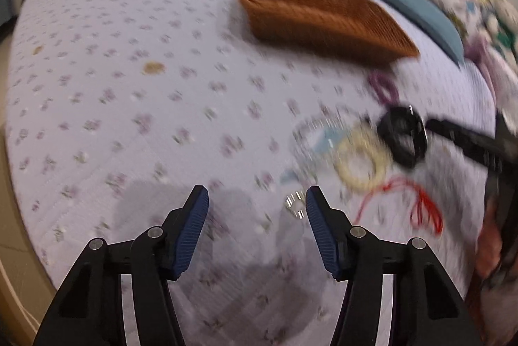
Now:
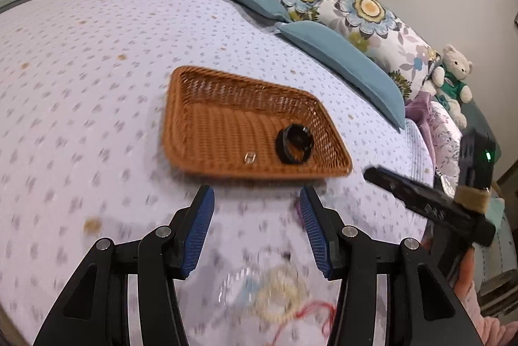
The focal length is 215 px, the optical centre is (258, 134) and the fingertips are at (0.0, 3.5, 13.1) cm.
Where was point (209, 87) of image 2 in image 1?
out of view
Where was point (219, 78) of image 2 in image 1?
out of view
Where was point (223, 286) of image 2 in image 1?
[300, 131]
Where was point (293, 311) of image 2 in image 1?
[378, 180]
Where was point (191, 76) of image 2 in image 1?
out of view
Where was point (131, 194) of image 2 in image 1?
[204, 45]
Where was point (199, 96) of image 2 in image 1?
out of view
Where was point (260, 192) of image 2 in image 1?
[333, 63]
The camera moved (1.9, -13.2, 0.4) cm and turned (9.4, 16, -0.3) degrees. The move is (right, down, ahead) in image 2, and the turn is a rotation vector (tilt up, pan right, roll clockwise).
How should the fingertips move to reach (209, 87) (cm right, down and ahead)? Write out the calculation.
Match in image 1: out of view, so can't triangulate
Depth by eye: about 34.5 cm
Right of the camera: about -8.2 cm
Down from the camera: about -7.8 cm
Offset = (right, down, depth) - fingertips = (-8.2, -7.8, 34.5) - (0.0, 3.5, 13.1) = (-8.2, -11.3, 21.4) cm
Between the fingers? no
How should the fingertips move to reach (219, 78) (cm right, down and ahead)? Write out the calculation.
Match in image 1: out of view, so can't triangulate
Depth by eye: about 34.3 cm
Right of the camera: about -6.5 cm
Down from the camera: about -9.2 cm
Offset = (right, down, depth) - fingertips = (-6.5, -9.2, 34.3) - (0.0, 3.5, 13.1) = (-6.5, -12.7, 21.2) cm
Between the fingers? no
